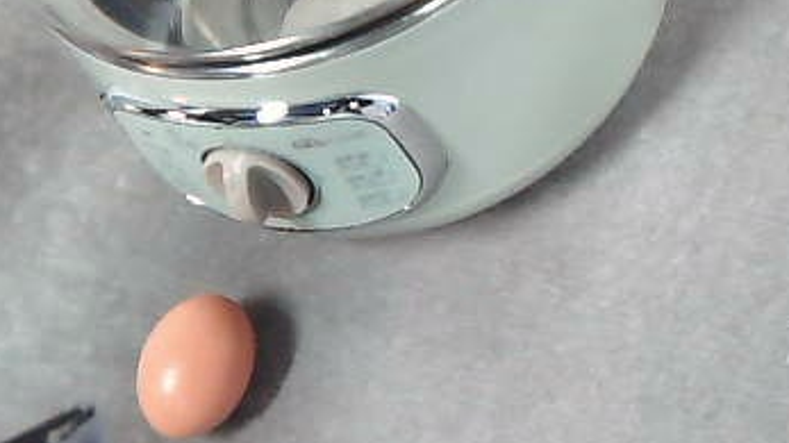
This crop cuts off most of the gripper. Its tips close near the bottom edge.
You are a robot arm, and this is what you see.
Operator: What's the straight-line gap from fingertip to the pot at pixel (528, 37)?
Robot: Roughly 22.6 centimetres.
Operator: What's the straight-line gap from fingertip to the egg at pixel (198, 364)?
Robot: Roughly 28.2 centimetres.
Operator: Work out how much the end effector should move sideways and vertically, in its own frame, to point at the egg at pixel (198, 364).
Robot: 10.6 centimetres left, then 11.6 centimetres down.
